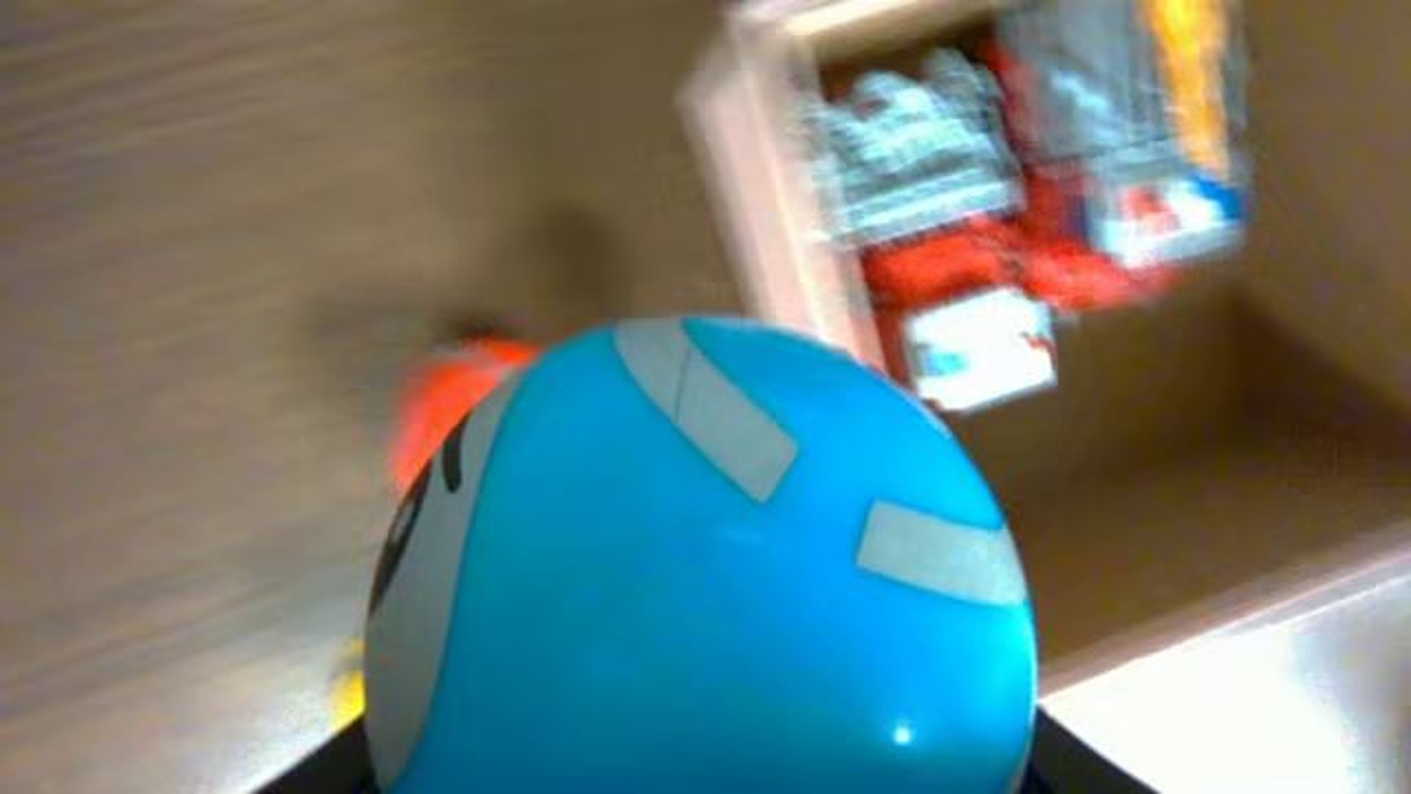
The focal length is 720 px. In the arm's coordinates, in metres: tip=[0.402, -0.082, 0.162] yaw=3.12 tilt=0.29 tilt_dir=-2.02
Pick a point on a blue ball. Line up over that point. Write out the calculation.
Blue ball: at (702, 598)
Spot straight below the gripper: (647, 402)
Error right in the image ≈ -0.005 m (as if seen from straight overhead; perspective puts the point's pixel right of the landing spot)
Error up in the image ≈ 0.025 m (as if seen from straight overhead; perspective puts the point's pixel below the landing spot)
Image right, in the arm's axes = (cos(yaw), sin(yaw)) = (cos(3.12), sin(3.12)) = (-1.000, 0.022)
Image up, in the arm's axes = (-sin(yaw), cos(yaw)) = (-0.022, -1.000)
Move = error right × image right + error up × image up = -0.005 × (-1.000, 0.022) + 0.025 × (-0.022, -1.000) = (0.004, -0.025) m
New position = tip + move = (0.402, -0.082) + (0.004, -0.025) = (0.406, -0.107) m
Distance to move = √(0.004² + (-0.025)²) = 0.025 m
Lined up before moving (within 0.02 m)? 0.025 ≥ 0.02, so no
